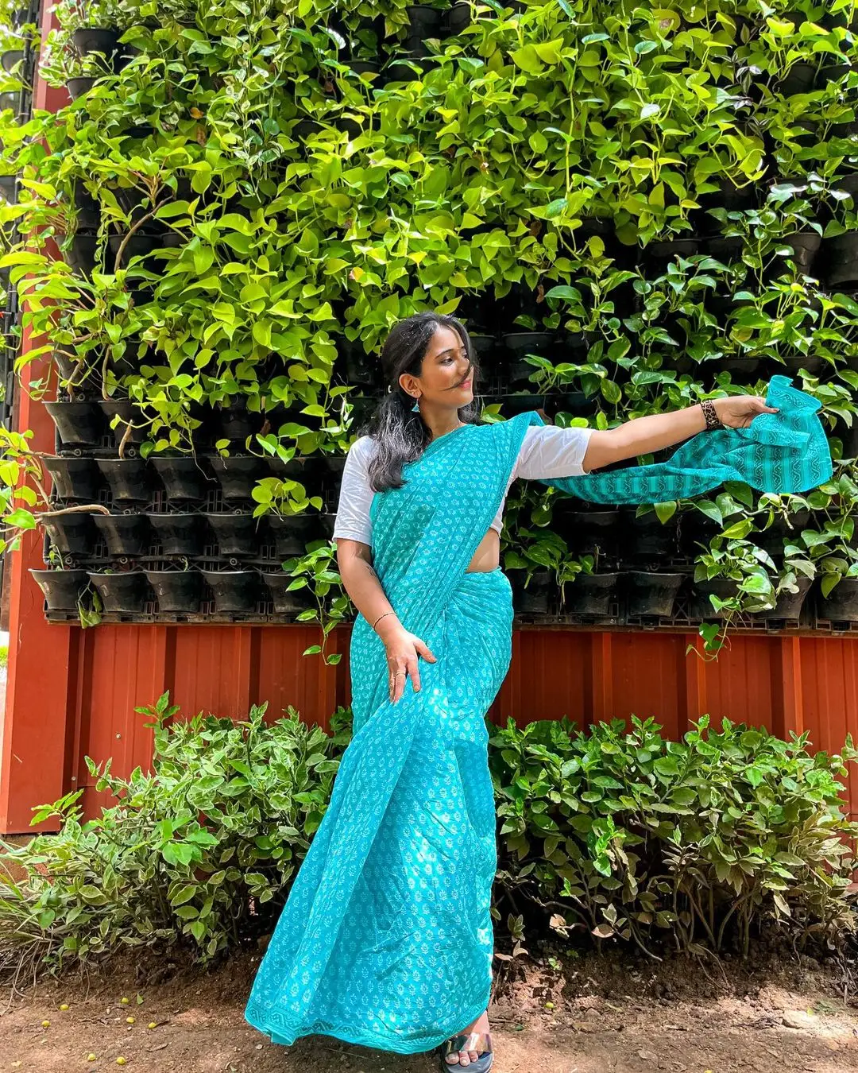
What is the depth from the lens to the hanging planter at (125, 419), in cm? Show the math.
Edges: (100, 401), (142, 441)
True size parallel to the image plane ≈ 20.8 cm
Size in the image = √((142 − 100)² + (441 − 401)²) = 58 px
Focal length ≈ 740 px
Distance from the camera = focal length × true size / size in the image = 740 × 20.8 / 58 = 265.4 cm
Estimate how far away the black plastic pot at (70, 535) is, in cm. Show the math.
Edges: (46, 534), (97, 534)
True size parallel to the image plane ≈ 18.4 cm
Size in the image = 97 − 46 = 51 px
Distance from the camera = focal length × true size / size in the image = 740 × 18.4 / 51 = 267.0 cm
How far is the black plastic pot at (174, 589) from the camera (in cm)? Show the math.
Edges: (147, 581), (202, 581)
True size parallel to the image plane ≈ 19.3 cm
Size in the image = 202 − 147 = 55 px
Distance from the camera = focal length × true size / size in the image = 740 × 19.3 / 55 = 259.7 cm
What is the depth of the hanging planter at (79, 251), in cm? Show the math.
Edges: (88, 231), (88, 275)
True size parallel to the image plane ≈ 16.1 cm
Size in the image = 275 − 231 = 44 px
Distance from the camera = focal length × true size / size in the image = 740 × 16.1 / 44 = 270.8 cm
